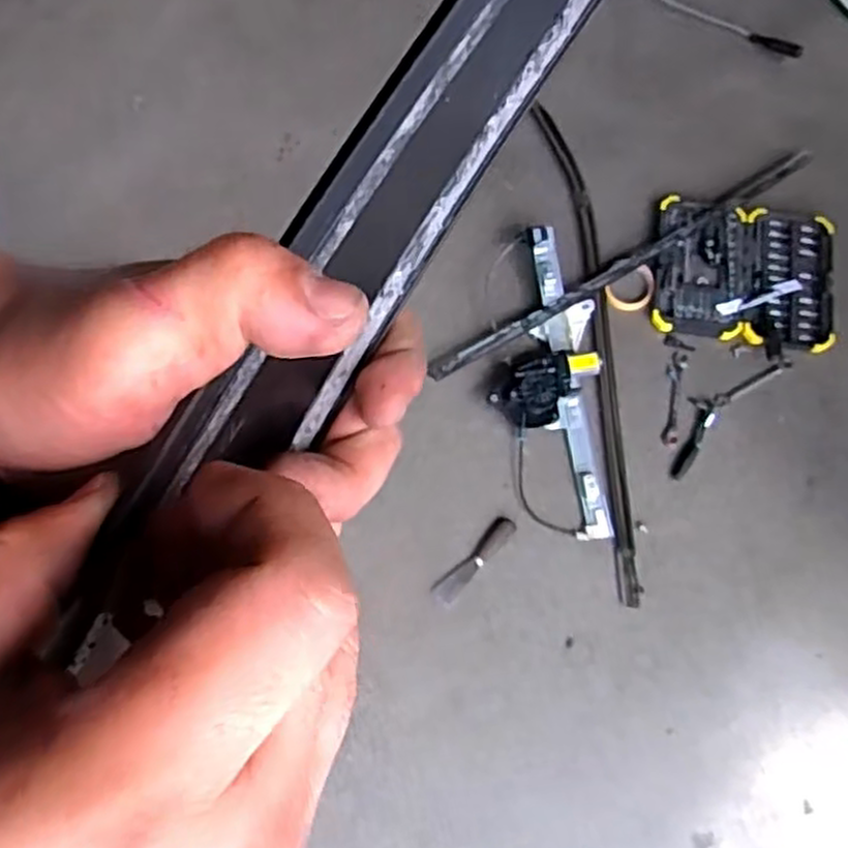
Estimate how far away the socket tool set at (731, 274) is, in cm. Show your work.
Edge pixels: (653, 274), (833, 274)
Actual span parallel to the image plane ≈ 32.1 cm
Span in pixels = 833 − 653 = 180 px
Focal length ≈ 820 px
Distance from the camera = focal length × actual span ÷ span in pixels = 820 × 32.1 ÷ 180 = 146.2 cm
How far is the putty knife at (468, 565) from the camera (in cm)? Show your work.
Edge pixels: (512, 519), (436, 600)
Actual span parallel to the image plane ≈ 17.6 cm
Span in pixels = √((512 − 436)² + (600 − 519)²) = 111 px
Distance from the camera = focal length × actual span ÷ span in pixels = 820 × 17.6 ÷ 111 = 130.0 cm
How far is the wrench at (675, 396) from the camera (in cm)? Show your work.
Edge pixels: (680, 347), (666, 446)
Actual span parallel to the image plane ≈ 17.2 cm
Span in pixels = √((680 − 666)² + (446 − 347)²) = 100 px
Distance from the camera = focal length × actual span ÷ span in pixels = 820 × 17.2 ÷ 100 = 141.0 cm
